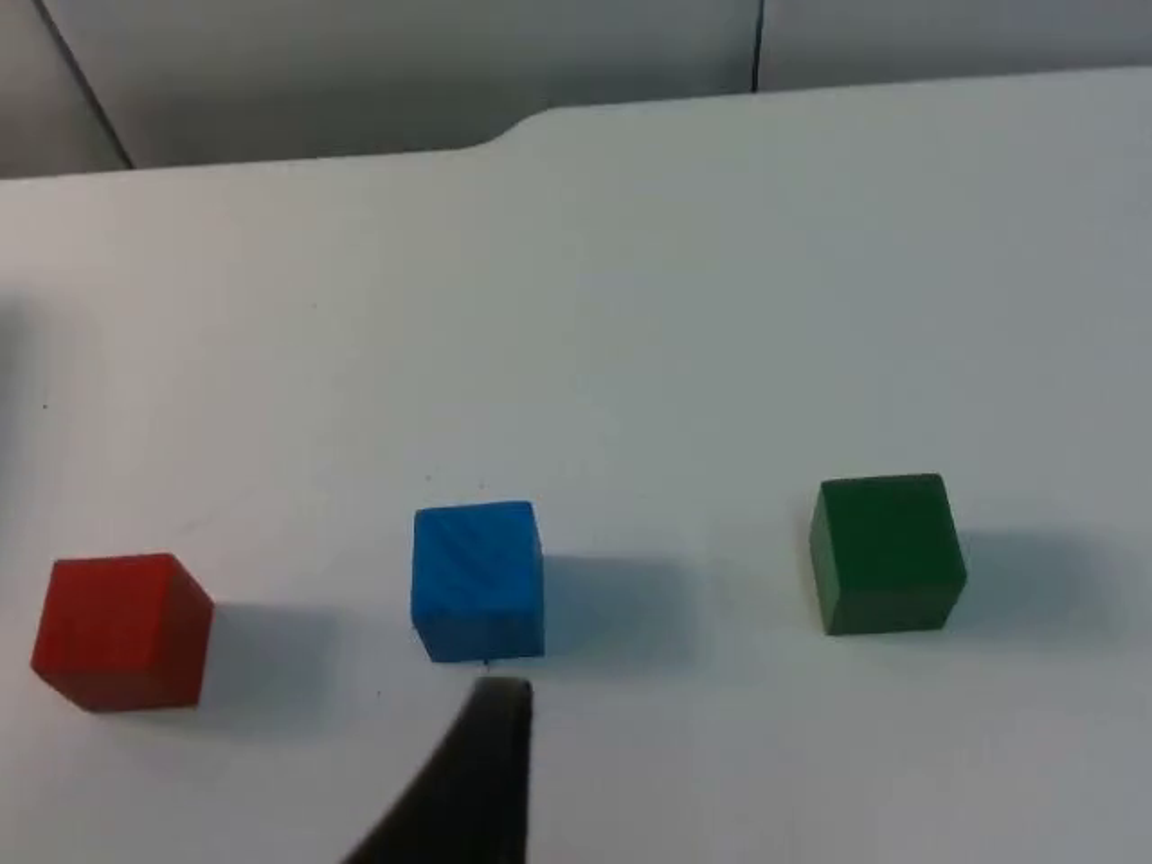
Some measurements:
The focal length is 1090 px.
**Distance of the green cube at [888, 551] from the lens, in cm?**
Depth: 42.8 cm.

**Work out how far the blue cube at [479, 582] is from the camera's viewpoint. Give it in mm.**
Close to 433 mm.

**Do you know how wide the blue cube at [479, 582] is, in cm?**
About 5.1 cm across.

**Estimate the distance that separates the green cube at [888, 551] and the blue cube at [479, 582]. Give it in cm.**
Best guess: 16.0 cm.

